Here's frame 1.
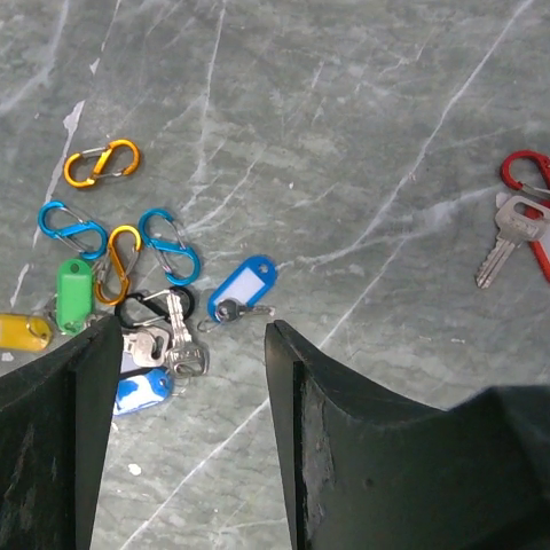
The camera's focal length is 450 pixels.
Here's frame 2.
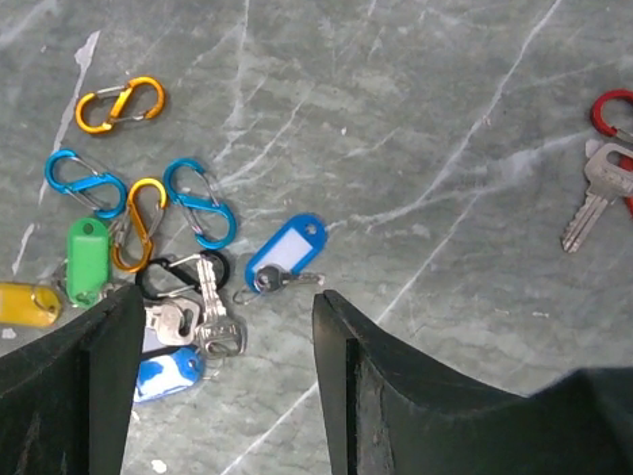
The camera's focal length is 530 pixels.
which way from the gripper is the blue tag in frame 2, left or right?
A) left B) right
A) left
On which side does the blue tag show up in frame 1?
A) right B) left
B) left
